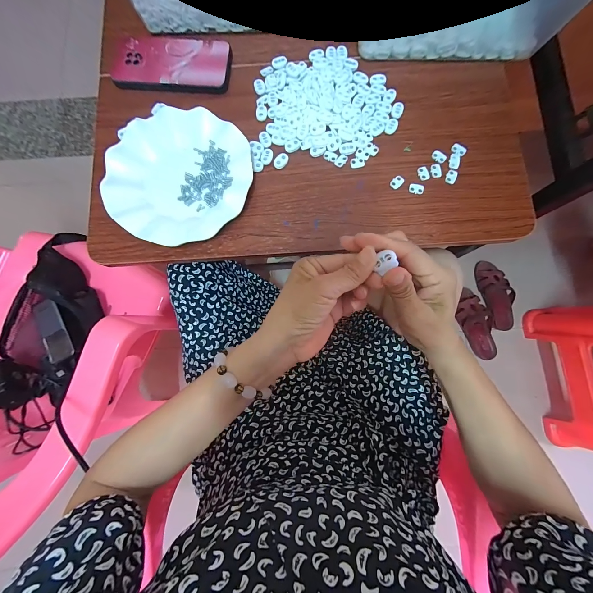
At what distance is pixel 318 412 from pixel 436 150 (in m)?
0.41

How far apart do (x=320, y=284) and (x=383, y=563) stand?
0.19 m

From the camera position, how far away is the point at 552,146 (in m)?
0.41

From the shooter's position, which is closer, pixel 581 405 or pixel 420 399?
pixel 420 399

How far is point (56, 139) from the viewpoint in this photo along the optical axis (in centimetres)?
102.1

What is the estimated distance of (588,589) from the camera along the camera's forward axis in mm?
178

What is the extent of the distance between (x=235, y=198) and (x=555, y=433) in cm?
109.6

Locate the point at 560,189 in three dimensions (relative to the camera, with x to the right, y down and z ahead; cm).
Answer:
(39.8, -16.1, 40.1)

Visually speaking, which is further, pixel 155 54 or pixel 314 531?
pixel 155 54

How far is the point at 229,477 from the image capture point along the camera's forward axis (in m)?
0.34

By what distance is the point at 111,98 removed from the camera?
0.39m

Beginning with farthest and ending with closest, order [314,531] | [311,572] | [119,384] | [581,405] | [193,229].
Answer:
[581,405]
[119,384]
[193,229]
[314,531]
[311,572]

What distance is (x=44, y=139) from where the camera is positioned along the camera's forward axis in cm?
103.4

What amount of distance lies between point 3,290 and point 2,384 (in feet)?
0.77

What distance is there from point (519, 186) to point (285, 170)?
0.31 metres

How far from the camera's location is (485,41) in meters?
0.36

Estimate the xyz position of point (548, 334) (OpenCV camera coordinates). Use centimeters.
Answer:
(74.0, 11.0, 78.1)

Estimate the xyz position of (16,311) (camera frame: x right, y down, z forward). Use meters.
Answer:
(-0.569, 0.031, 0.542)

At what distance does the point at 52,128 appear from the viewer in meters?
1.03

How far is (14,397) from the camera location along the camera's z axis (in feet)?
1.69

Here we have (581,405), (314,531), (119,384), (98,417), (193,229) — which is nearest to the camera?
(314,531)

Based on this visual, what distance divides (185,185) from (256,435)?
35.3cm

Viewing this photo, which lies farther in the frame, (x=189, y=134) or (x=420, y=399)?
(x=420, y=399)
